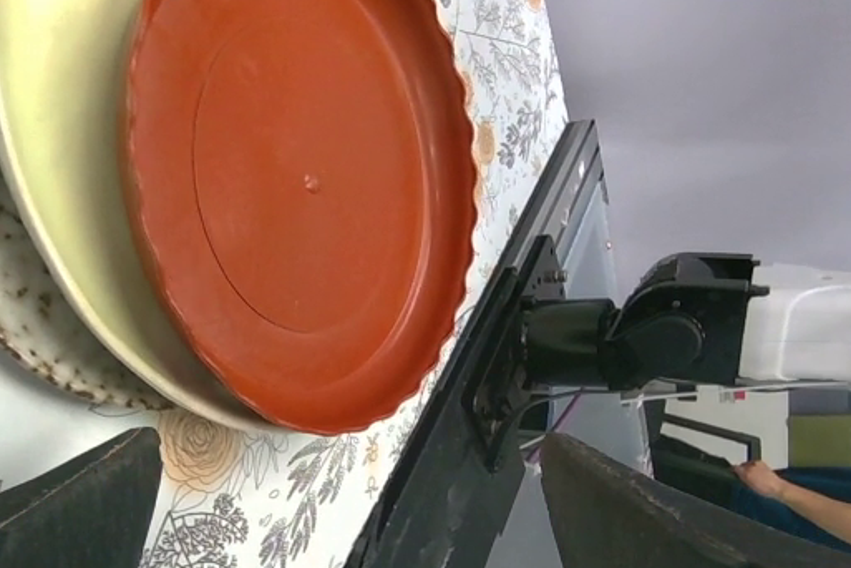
Checking alignment with the red-brown scalloped plate at column 299, row 168: does the arm go left or right?
left
What distance is the cream plate at column 53, row 24 from the robot's fingertips? Answer in mm.
122 mm
Would you need to slide right to line up with the speckled plate at column 12, row 293? Write 1 for yes and 0 for no.
0
After going 65 mm forward, am I still short of the speckled plate at column 12, row 293? Write 1 for yes and 0 for no.
0
tcp to the red-brown scalloped plate at column 299, row 168 along the approach axis, how far
Answer in mm.
112 mm
